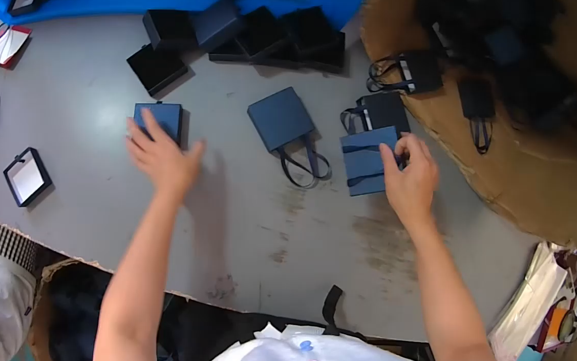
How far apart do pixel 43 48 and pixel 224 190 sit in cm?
51.4

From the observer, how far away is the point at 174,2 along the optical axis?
527mm

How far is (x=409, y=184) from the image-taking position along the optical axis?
39.9 centimetres

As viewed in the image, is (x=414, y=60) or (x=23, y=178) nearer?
(x=23, y=178)

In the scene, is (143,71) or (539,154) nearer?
(143,71)

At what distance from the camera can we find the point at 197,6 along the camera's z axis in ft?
1.72

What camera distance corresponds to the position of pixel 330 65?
59.6cm

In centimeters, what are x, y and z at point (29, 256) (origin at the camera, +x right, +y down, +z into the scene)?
(-68.8, 19.7, 61.7)

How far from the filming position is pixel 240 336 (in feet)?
1.40

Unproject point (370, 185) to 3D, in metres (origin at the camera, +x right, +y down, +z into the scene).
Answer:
(0.124, 0.006, 0.469)

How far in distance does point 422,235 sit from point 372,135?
6.51 inches

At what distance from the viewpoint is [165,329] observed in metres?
0.79

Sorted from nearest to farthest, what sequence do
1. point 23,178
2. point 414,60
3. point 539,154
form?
point 23,178 < point 414,60 < point 539,154

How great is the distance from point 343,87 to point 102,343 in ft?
1.97

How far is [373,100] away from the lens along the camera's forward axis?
0.60m

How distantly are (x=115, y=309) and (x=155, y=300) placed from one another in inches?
2.21

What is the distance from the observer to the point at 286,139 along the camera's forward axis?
1.845ft

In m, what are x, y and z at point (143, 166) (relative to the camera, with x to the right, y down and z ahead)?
(-0.226, -0.024, 0.461)

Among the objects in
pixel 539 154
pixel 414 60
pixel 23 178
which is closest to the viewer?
pixel 23 178

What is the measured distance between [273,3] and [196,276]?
0.56m

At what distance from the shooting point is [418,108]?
2.170 feet

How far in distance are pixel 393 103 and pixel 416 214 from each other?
12.01 inches
